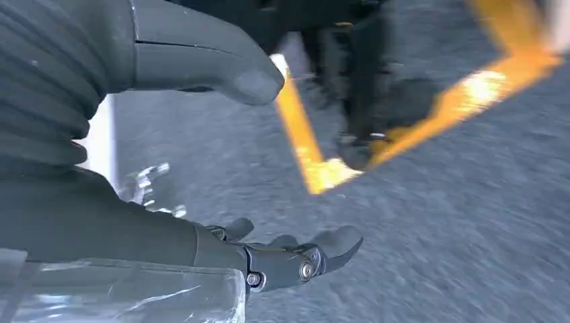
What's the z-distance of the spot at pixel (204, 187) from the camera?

Estimated at 100.6 cm.

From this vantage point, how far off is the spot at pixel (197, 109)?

104.7 cm from the camera.

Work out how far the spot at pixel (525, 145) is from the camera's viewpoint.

Approximately 54.2 cm.

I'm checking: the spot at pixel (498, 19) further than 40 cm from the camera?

Yes

